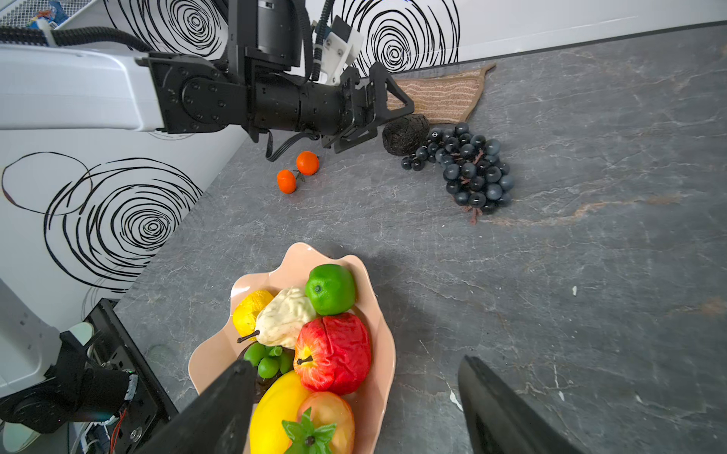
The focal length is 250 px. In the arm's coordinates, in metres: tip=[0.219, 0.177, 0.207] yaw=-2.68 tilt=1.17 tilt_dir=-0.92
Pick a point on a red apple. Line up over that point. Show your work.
Red apple: pixel (331, 363)
Spot straight below the gripper: (440, 408)
Gap right in the picture ≈ -0.072 m
Gap up in the picture ≈ 0.028 m
Picture right, in the arm's axes = (cos(yaw), sin(yaw)) = (cos(-2.68), sin(-2.68)) = (-0.895, -0.445)
Picture up, in the arm's axes = (-sin(yaw), cos(yaw)) = (0.445, -0.895)
Move = gap right * picture right + gap up * picture up = -0.072 * (-0.895, -0.445) + 0.028 * (0.445, -0.895) = (0.077, 0.007) m
New position = tip + move = (0.219, 0.177) + (0.077, 0.007) = (0.296, 0.184) m
Length of the move = sqrt(0.077^2 + 0.007^2) = 0.077 m
Lined up already (within 0.02 m)? 0.077 >= 0.02, so no
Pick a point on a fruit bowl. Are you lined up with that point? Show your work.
Fruit bowl: pixel (216, 353)
Spot straight below the gripper: (440, 408)
Gap right in the picture ≈ -0.252 m
Gap up in the picture ≈ 0.059 m
Picture right, in the arm's axes = (cos(yaw), sin(yaw)) = (cos(-2.68), sin(-2.68)) = (-0.895, -0.445)
Picture up, in the arm's axes = (-sin(yaw), cos(yaw)) = (0.445, -0.895)
Move = gap right * picture right + gap up * picture up = -0.252 * (-0.895, -0.445) + 0.059 * (0.445, -0.895) = (0.252, 0.059) m
New position = tip + move = (0.219, 0.177) + (0.252, 0.059) = (0.471, 0.236) m
Length of the move = sqrt(0.252^2 + 0.059^2) = 0.259 m
Lined up (within 0.02 m)? 0.259 >= 0.02, so no
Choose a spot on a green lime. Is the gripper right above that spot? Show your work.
Green lime: pixel (331, 284)
Spot straight below the gripper: (440, 408)
Gap right in the picture ≈ -0.070 m
Gap up in the picture ≈ 0.091 m
Picture right, in the arm's axes = (cos(yaw), sin(yaw)) = (cos(-2.68), sin(-2.68)) = (-0.895, -0.445)
Picture up, in the arm's axes = (-sin(yaw), cos(yaw)) = (0.445, -0.895)
Move = gap right * picture right + gap up * picture up = -0.070 * (-0.895, -0.445) + 0.091 * (0.445, -0.895) = (0.103, -0.050) m
New position = tip + move = (0.219, 0.177) + (0.103, -0.050) = (0.322, 0.127) m
Length of the move = sqrt(0.103^2 + (-0.050)^2) = 0.114 m
Lined up (within 0.02 m)? 0.114 >= 0.02, so no
